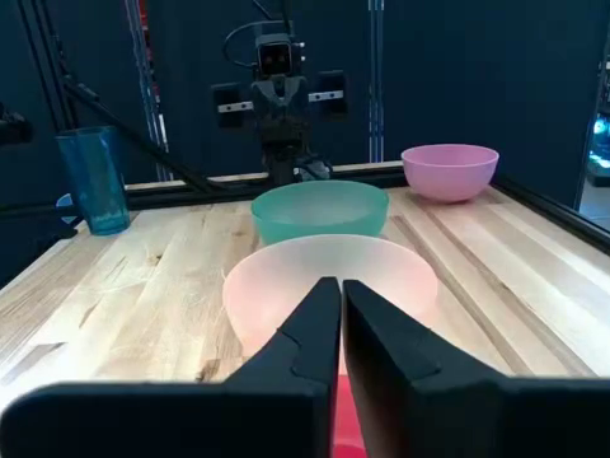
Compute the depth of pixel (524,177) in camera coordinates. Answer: About 68.0 in
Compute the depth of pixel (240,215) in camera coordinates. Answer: About 26.8 in
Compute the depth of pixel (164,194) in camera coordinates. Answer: About 30.9 in
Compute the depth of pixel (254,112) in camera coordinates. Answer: About 21.8 in
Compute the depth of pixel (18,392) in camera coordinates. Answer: About 13.1 in
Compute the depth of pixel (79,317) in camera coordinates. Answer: About 17.0 in
